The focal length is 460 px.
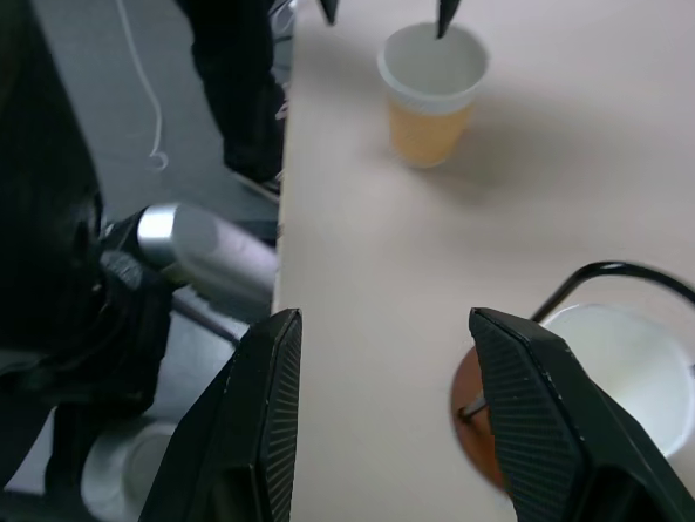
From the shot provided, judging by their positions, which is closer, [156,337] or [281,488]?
[281,488]

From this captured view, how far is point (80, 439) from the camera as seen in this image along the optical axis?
0.387 metres

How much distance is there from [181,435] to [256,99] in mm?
1034

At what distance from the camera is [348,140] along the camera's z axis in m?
0.390

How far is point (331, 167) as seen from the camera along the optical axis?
1.248 ft

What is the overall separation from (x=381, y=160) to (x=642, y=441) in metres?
0.335

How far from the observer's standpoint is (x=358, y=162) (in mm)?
381

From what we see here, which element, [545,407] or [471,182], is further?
[471,182]

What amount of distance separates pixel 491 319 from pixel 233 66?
3.122 ft

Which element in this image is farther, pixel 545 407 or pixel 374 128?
pixel 374 128

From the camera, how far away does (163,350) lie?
43.7 centimetres

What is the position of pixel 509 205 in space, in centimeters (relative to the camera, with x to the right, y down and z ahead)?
(12.3, -4.2, 35.5)

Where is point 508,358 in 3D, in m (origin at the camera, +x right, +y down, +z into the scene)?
(0.029, 0.018, 0.084)

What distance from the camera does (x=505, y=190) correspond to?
1.183ft

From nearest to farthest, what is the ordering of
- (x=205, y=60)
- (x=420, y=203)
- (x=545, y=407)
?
(x=545, y=407)
(x=420, y=203)
(x=205, y=60)

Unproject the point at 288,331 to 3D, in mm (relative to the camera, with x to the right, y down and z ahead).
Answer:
(-11, 13, 88)

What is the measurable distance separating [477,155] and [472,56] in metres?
0.084

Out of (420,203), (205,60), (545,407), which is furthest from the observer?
(205,60)

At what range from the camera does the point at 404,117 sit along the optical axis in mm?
314

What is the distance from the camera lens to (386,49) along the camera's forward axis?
0.309 metres

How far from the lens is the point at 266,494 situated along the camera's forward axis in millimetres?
61

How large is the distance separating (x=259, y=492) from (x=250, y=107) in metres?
1.053

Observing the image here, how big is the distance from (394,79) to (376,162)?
8.8cm
